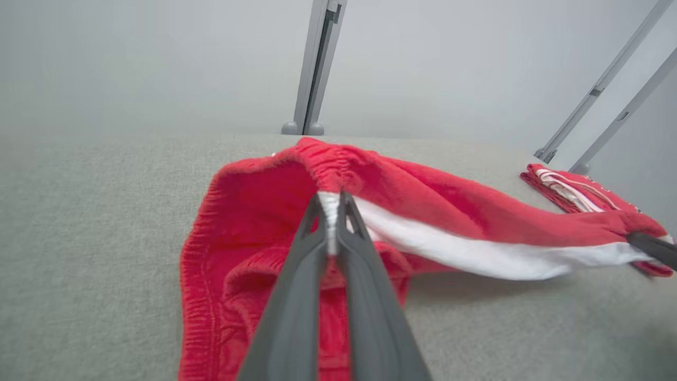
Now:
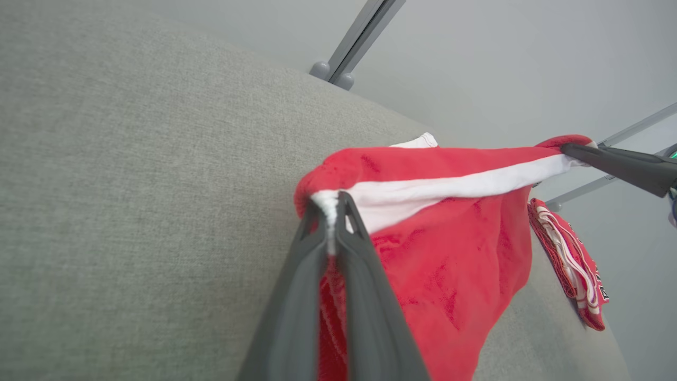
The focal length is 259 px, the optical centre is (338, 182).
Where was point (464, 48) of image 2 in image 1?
[408, 62]
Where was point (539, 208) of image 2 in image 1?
[539, 171]
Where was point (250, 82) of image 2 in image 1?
[193, 156]
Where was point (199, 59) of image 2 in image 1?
[144, 153]
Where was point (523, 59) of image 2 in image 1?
[468, 48]
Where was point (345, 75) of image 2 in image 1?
[313, 125]
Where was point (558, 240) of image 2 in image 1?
[574, 195]
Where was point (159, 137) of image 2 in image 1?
[100, 225]
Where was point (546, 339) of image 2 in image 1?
[596, 306]
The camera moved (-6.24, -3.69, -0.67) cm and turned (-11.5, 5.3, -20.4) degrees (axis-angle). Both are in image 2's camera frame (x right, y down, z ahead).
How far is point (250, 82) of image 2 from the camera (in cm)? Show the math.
Same point in image 1: (193, 156)
Lens distortion: small
With the camera's turn undone = (193, 156) rotated by (11.5, -5.3, 20.4) degrees = (180, 39)
Disparity in x = 180 - 250 = -70 px
Pixels from centre = 180 - 338 = -158 px
Depth = (focal length * move right - pixels from centre * move ahead) / disparity = (259 * (-6.24) - (-158) * (-0.67)) / (-70) = (-1616.16 - 105.86) / (-70) = -1722.02 / (-70) = 24.6 cm
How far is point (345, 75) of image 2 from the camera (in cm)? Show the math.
Same point in image 1: (313, 125)
Lens distortion: small
With the camera's turn undone = (313, 125) rotated by (11.5, -5.3, 20.4) degrees = (319, 57)
Disparity in x = 319 - 345 = -26 px
Pixels from centre = 319 - 338 = -19 px
Depth = (focal length * move right - pixels from centre * move ahead) / disparity = (259 * (-6.24) - (-19) * (-0.67)) / (-26) = (-1616.16 - 12.73) / (-26) = -1628.89 / (-26) = 62.6 cm
